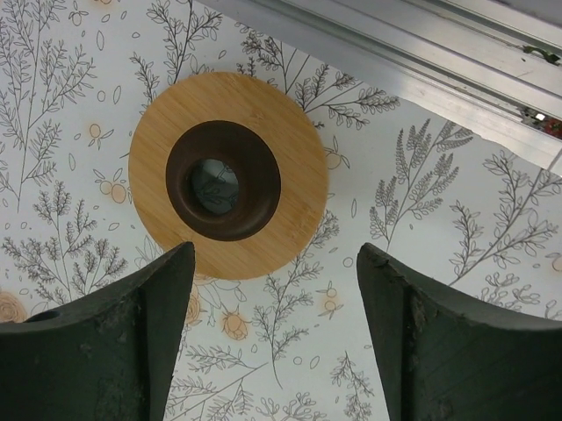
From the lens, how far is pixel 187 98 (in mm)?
187

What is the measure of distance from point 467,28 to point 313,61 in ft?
0.25

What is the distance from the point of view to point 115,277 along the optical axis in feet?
0.80

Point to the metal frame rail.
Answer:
(422, 53)

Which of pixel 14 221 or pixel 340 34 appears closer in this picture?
pixel 340 34

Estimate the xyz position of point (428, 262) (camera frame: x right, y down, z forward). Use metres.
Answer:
(0.085, 0.029, 0.194)

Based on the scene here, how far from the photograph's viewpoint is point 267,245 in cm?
20.1

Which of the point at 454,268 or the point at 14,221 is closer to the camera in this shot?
the point at 454,268

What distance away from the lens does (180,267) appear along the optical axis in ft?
0.43

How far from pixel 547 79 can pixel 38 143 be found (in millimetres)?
302

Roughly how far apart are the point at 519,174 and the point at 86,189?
26.0cm

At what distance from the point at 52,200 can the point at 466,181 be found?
26.6 centimetres

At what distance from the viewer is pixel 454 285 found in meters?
0.19

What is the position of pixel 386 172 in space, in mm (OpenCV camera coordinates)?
(59, -21, 188)

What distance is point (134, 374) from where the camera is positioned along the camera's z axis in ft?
0.29

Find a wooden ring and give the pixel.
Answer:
[298, 219]

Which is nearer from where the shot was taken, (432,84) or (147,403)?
(147,403)

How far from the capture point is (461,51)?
0.559ft

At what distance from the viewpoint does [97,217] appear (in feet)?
0.77
